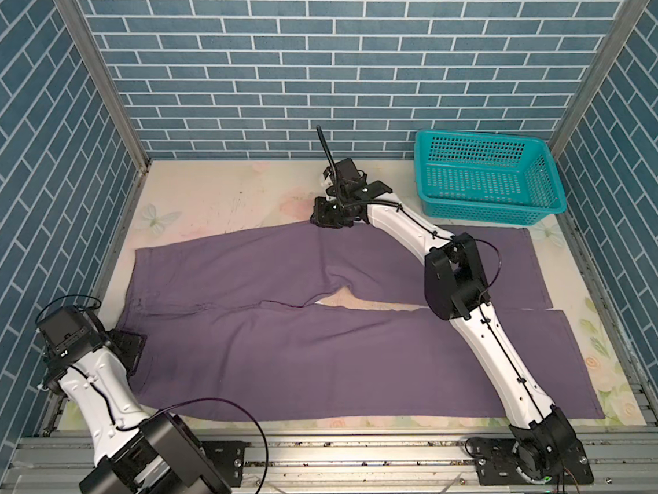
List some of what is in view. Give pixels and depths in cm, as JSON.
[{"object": "teal plastic basket", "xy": [473, 180], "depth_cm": 119.2}]
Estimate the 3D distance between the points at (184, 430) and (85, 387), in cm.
23.7
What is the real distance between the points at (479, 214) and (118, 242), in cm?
93.1
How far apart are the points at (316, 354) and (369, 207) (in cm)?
32.7
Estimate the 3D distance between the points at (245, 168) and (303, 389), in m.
0.633
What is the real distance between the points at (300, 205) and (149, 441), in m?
0.765
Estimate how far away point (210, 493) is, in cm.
44.1
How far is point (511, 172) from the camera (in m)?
1.209
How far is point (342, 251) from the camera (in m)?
1.033
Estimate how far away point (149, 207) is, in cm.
113.0
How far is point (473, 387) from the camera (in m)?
0.841
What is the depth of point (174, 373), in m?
0.843
